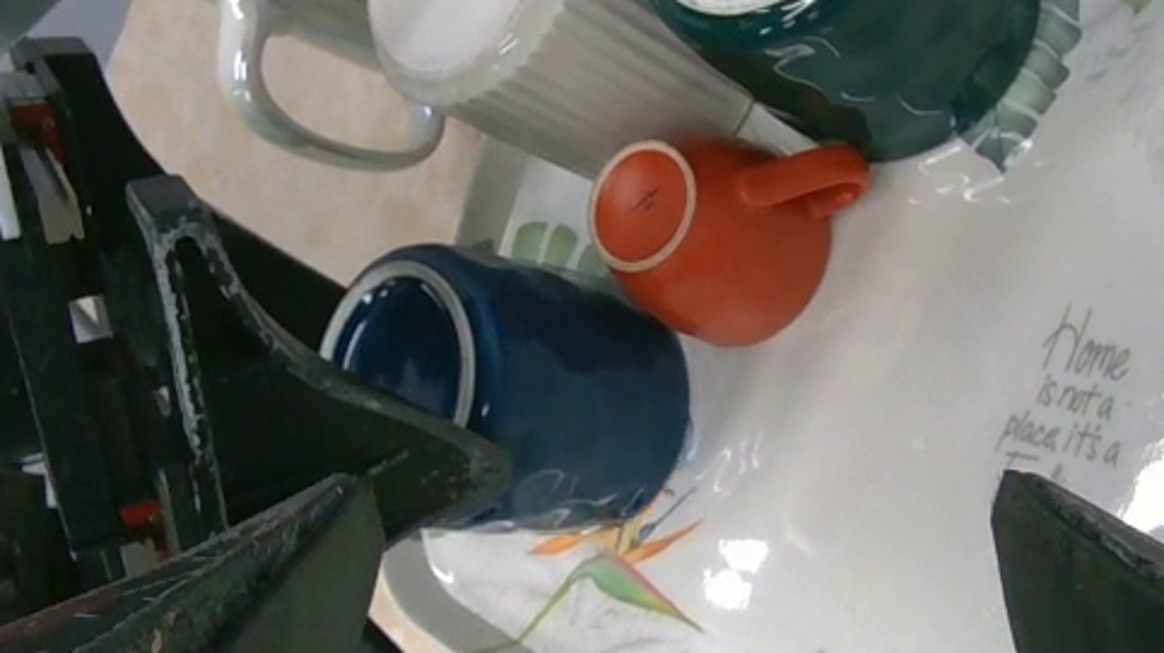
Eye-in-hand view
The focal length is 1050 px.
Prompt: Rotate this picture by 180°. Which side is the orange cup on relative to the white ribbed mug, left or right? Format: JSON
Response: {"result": "left"}

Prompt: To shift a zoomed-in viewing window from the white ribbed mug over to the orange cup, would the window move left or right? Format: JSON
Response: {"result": "right"}

